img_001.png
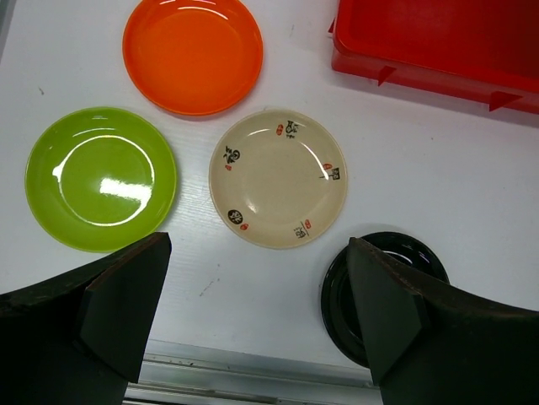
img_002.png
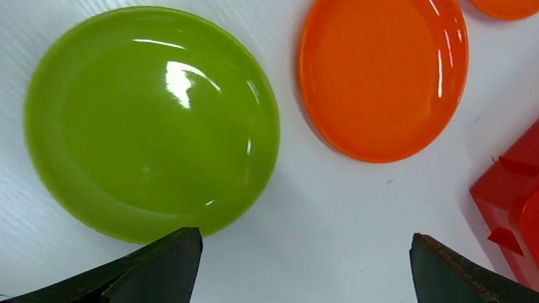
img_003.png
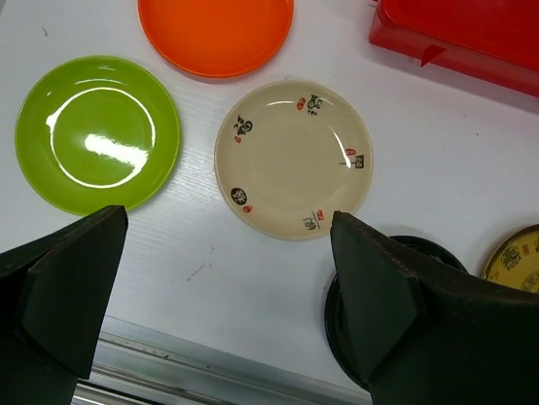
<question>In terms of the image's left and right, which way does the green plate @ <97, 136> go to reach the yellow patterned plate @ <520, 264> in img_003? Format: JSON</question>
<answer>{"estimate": "right"}</answer>
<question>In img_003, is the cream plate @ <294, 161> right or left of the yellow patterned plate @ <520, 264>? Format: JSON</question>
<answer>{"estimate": "left"}</answer>
